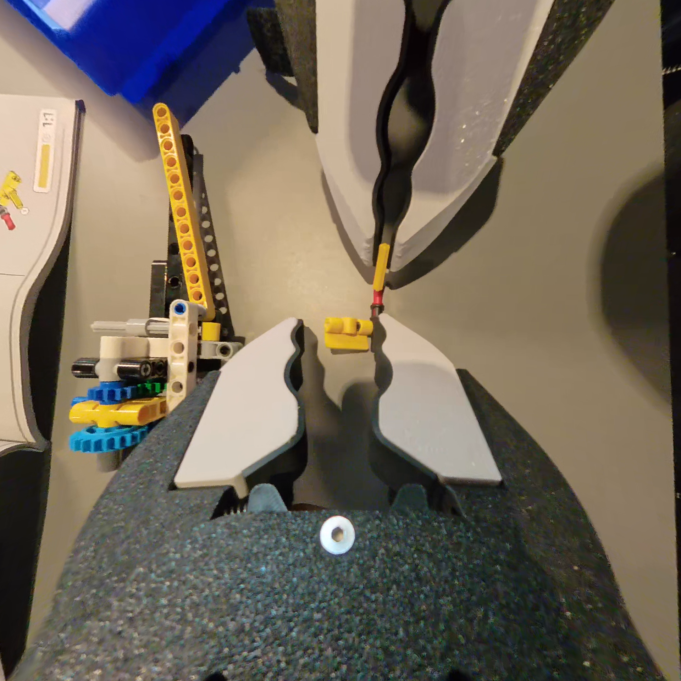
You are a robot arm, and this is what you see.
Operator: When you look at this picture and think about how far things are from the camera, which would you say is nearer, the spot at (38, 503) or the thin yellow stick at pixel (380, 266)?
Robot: The thin yellow stick at pixel (380, 266).
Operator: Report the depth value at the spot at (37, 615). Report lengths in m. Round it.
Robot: 0.15 m.
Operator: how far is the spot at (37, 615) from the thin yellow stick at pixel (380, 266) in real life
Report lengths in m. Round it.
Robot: 0.26 m.
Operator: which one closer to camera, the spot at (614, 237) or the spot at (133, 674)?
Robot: The spot at (133, 674).
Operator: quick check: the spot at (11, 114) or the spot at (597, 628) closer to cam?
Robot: The spot at (597, 628).
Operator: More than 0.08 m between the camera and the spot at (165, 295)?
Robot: Yes.
